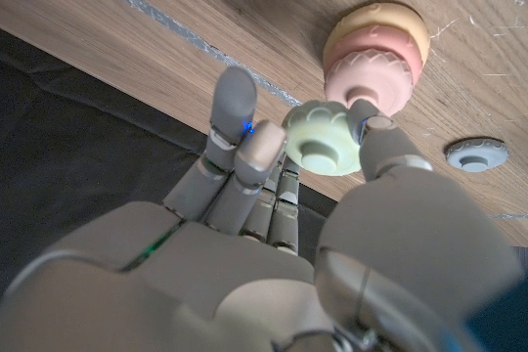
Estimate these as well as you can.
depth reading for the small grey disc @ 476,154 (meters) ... 0.272
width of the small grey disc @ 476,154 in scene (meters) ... 0.040
